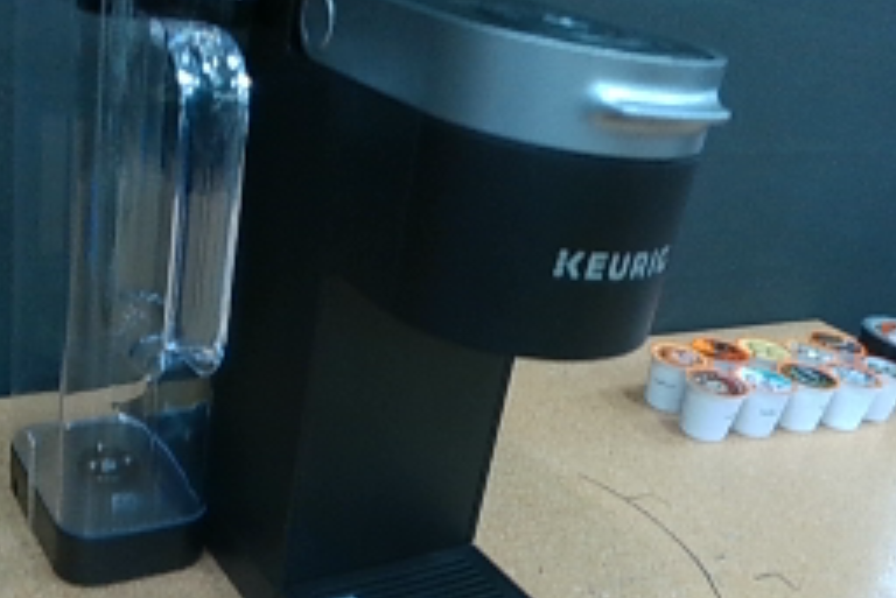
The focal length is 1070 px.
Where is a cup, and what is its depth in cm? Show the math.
Position in the image: (715, 389)
Endpoints: (710, 437), (720, 372)
Apparent size = sqrt((720 - 710)^2 + (437 - 372)^2) = 66 px
Physical size: about 5.3 cm
Distance from the camera = focal length * physical size / apparent size = 1070 * 5.3 / 66 = 85.9 cm
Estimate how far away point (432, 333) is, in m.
0.398
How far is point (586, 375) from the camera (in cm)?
90.5
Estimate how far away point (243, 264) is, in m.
0.504
